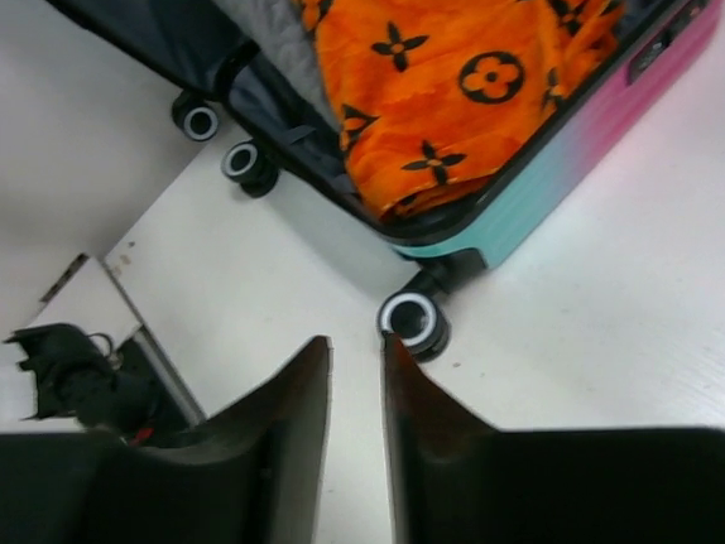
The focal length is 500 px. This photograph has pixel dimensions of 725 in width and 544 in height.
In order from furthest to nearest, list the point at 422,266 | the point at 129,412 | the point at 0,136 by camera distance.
the point at 0,136 → the point at 129,412 → the point at 422,266

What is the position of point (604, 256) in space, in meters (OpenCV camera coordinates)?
(0.200, -0.013, 0.407)

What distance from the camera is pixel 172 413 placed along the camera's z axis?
533 millimetres

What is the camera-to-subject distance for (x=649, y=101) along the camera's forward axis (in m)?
0.43

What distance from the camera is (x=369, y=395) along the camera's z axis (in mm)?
95

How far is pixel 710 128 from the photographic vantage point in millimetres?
414

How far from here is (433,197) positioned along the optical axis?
439 millimetres

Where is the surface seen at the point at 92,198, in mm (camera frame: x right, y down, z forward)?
(-393, -107, 732)

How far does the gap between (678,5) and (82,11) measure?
559mm

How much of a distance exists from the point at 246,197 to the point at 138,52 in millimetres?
203

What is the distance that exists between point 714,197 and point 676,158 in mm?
48

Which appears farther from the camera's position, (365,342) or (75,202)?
(75,202)

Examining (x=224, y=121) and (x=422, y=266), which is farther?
(x=224, y=121)

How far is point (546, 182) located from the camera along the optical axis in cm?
40.0

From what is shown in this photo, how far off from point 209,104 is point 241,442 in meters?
0.71

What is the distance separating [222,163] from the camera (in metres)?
0.62

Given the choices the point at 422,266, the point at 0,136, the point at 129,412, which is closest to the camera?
the point at 422,266

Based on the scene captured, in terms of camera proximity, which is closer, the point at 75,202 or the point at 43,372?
the point at 43,372

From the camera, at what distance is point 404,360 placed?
0.12 metres

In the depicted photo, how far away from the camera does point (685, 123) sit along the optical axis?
42.7cm

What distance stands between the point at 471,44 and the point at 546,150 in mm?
144

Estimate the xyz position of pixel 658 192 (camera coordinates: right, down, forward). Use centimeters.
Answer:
(24.8, -6.7, 41.1)

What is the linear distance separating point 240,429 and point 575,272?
0.39m
